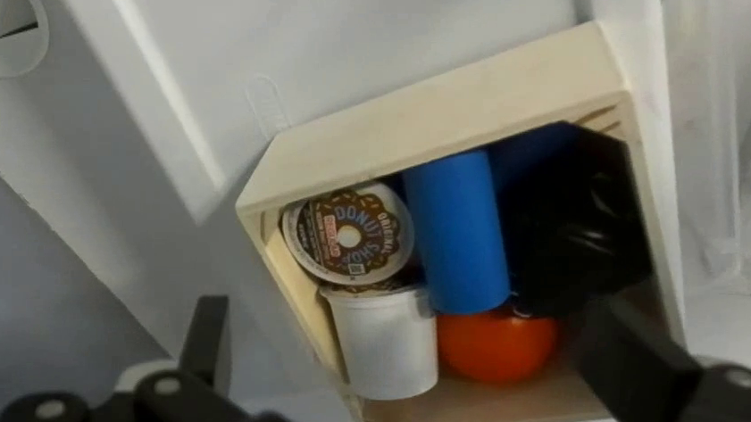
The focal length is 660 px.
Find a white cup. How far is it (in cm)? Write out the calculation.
Position in the image: (386, 346)
Opposite edges: (339, 347), (435, 322)
Size in pixels = sqrt((435 - 339)^2 + (347 - 322)^2) = 99 px
Actual size ≈ 3.9 cm
Distance = focal length * actual size / size in pixels = 660 * 3.9 / 99 = 26.0 cm
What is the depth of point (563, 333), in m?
0.265
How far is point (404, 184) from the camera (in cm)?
22.4
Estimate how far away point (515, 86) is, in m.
0.210
